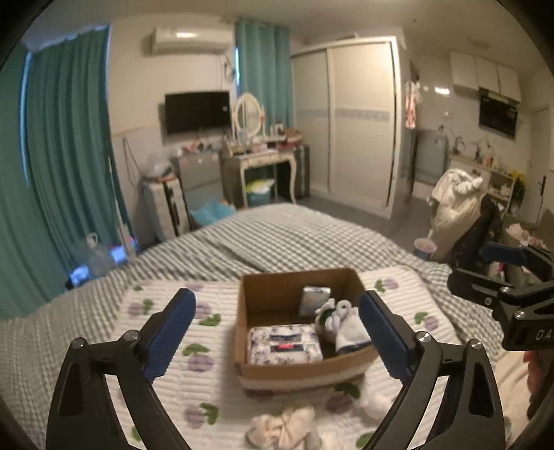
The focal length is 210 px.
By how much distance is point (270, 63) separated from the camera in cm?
207.8

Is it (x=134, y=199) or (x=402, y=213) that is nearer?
(x=134, y=199)

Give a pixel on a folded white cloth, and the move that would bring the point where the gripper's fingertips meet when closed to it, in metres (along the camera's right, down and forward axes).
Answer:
(351, 333), offset (0.117, 0.120, 0.156)

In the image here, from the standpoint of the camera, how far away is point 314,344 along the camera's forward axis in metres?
0.307

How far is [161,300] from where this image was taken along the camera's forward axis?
0.419m

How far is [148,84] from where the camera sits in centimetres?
140.5

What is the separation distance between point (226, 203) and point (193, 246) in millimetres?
1511

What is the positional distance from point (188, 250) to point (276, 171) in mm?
2239

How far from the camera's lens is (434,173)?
7.988ft

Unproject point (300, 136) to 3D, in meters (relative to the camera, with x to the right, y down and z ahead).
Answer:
(0.305, -1.152, 2.376)

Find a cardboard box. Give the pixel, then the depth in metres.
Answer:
[301,370], 0.234 metres

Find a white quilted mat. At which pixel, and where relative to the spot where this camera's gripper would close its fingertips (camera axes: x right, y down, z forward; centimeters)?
(166, 380), offset (-19.3, 22.9, 14.7)

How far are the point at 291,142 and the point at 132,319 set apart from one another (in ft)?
7.770

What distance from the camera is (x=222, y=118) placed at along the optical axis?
6.656ft

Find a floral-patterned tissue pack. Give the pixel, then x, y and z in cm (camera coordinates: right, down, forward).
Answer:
[284, 344], at (1.5, 17.6, 30.4)

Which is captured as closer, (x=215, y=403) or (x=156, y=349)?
(x=156, y=349)

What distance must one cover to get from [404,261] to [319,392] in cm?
44.3

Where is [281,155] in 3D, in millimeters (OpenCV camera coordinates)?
(71, -859, 2273)

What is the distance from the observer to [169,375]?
0.943 feet

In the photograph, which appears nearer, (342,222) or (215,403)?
(215,403)

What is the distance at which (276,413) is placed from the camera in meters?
0.246
